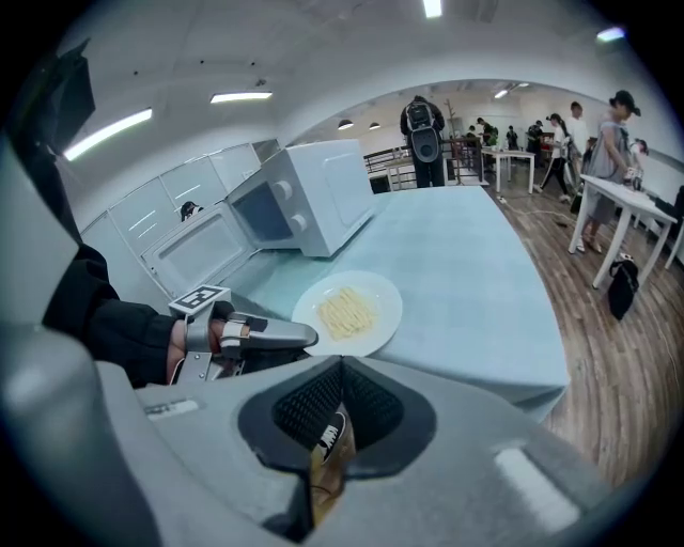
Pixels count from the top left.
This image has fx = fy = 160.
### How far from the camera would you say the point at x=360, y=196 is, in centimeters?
44 cm.

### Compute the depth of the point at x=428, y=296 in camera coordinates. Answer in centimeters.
22 cm.

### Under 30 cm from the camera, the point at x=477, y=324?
Yes.

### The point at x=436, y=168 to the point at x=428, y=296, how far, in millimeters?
2431 mm.

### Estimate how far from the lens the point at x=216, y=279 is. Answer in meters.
0.51 m.

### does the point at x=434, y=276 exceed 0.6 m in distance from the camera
No.

